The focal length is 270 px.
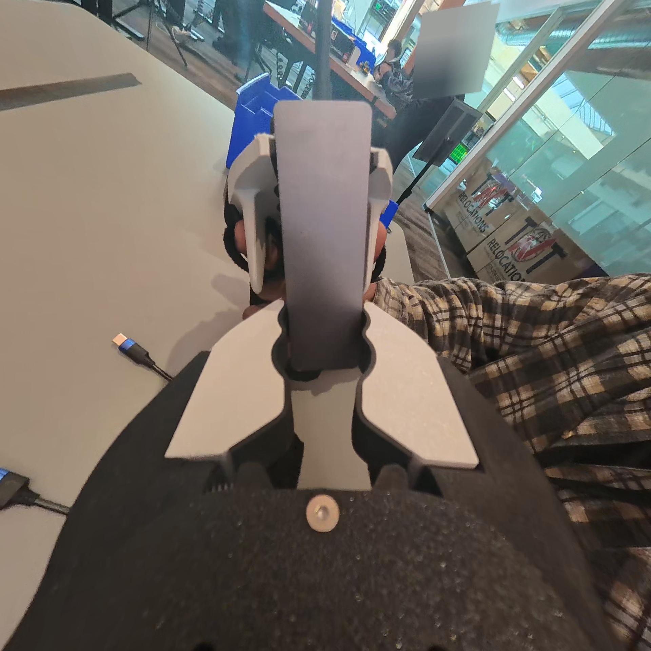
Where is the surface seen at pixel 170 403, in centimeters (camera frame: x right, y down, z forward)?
(-4.2, 2.1, 7.4)

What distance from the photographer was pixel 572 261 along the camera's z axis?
7.070ft

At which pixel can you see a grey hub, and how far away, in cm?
(322, 225), 10.2 cm

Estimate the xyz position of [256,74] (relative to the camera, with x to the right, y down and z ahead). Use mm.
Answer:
(-851, -3095, 3367)

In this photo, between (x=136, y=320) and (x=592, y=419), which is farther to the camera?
(x=592, y=419)

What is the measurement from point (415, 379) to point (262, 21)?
4.58 meters

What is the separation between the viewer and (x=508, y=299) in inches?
14.76

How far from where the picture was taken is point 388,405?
0.07m

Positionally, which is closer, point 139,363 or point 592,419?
point 139,363

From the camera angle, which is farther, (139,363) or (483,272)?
(483,272)

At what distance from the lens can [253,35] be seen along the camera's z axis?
314.9cm

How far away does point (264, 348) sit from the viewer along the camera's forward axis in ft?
0.31

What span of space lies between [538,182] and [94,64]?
345.1cm

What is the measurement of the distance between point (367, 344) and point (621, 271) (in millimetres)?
2651

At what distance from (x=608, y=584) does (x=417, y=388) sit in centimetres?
33.4

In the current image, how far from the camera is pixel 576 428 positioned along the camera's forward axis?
0.979ft

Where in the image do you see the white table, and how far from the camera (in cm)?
(105, 211), 27.0 cm

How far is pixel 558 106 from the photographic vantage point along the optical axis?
2750 mm

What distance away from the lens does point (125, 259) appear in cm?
25.0
